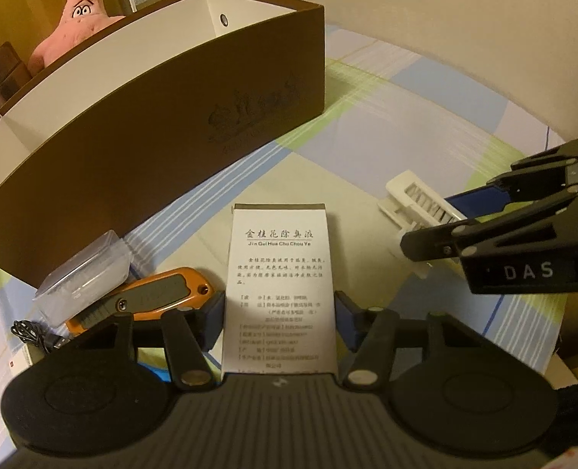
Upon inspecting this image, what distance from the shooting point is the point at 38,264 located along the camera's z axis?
0.17m

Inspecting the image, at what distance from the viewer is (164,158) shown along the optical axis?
19.5cm

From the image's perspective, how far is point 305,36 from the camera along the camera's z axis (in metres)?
0.19

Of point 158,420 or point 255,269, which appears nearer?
point 158,420

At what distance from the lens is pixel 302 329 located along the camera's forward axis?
0.14 meters

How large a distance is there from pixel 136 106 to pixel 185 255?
11.6 cm

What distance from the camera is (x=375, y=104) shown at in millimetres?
280

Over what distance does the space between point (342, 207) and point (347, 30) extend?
0.36m

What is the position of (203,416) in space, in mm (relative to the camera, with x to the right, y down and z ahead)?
(-17, 36, 47)

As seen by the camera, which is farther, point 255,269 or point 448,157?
point 448,157

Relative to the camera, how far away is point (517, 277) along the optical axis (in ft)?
0.27

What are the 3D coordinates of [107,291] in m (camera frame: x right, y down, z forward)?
(-0.132, 0.043, 0.174)

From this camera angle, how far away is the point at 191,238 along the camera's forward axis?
0.712ft

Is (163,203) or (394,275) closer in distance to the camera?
(394,275)

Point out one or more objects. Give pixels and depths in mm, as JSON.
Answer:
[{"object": "white printed carton", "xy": [281, 286], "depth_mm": 150}]

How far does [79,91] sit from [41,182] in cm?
24.6

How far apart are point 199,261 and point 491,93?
425mm

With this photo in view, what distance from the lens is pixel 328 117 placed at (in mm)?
273
